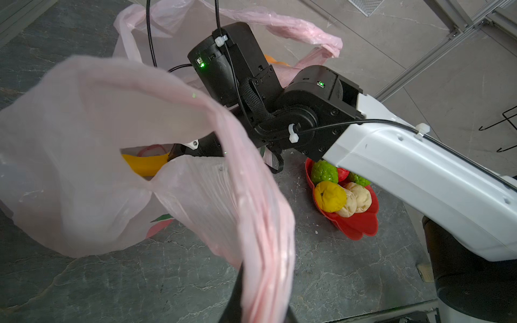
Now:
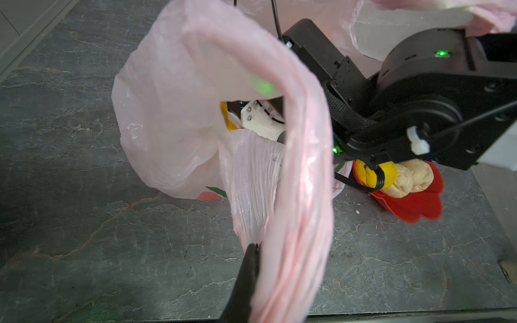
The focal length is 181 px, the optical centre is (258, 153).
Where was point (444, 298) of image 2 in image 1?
[381, 300]
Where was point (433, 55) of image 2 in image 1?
moved
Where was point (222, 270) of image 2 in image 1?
[198, 300]
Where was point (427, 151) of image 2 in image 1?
moved
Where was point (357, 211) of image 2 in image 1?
[316, 232]
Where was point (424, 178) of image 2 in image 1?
[364, 202]
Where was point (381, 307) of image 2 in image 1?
[335, 316]
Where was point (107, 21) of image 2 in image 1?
[75, 40]
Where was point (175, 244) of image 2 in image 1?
[151, 278]
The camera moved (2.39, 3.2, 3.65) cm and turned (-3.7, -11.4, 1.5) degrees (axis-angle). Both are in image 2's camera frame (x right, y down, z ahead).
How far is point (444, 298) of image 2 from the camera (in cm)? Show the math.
Match in image 1: (381, 300)
Lens distortion: small, but non-square pixels can throw off triangulation
Depth ≈ 34.2 cm
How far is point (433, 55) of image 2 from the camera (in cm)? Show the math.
Match in image 1: it moved, so can't triangulate
Depth ≈ 10.1 cm
